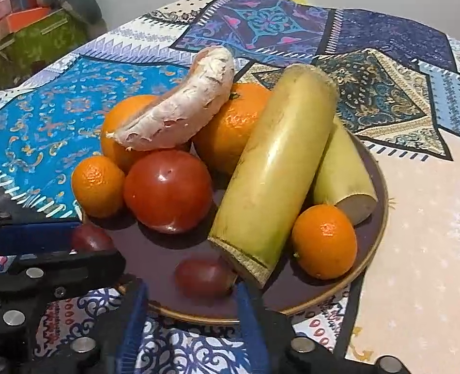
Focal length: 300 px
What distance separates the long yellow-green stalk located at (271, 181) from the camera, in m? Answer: 0.132 metres.
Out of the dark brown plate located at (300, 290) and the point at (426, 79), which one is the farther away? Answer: The point at (426, 79).
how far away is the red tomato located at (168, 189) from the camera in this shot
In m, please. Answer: 0.146 metres.
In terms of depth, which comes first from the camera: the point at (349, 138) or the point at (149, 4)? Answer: The point at (349, 138).
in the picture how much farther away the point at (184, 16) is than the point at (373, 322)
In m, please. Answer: 0.304 metres.
